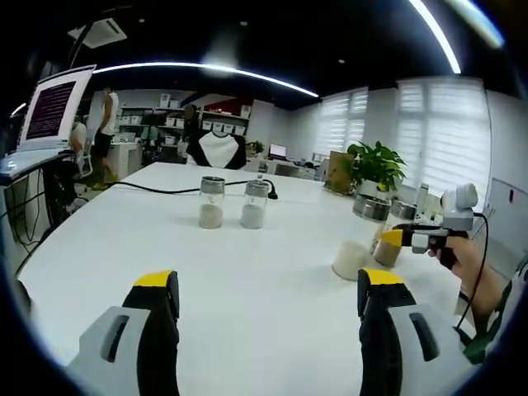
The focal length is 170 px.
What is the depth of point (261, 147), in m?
3.211
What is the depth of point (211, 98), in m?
4.220
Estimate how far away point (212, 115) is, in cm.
424.9
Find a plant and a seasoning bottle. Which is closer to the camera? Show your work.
Plant: pixel (378, 164), depth ≈ 78.8 cm
Seasoning bottle: pixel (213, 186), depth ≈ 28.4 cm
Depths: 28.4 < 78.8
Answer: seasoning bottle
